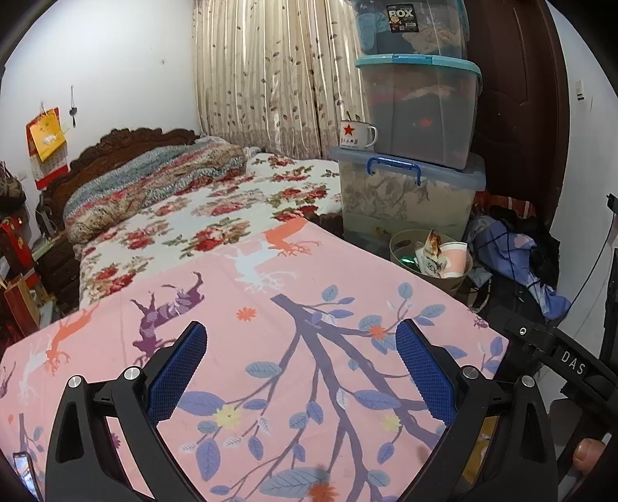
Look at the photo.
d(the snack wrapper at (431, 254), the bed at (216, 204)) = 0.96m
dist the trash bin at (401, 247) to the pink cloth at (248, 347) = 0.48m
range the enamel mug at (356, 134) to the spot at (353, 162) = 0.09m
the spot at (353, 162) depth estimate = 0.65m
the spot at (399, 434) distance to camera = 0.19m
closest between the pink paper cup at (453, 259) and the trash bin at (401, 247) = the pink paper cup
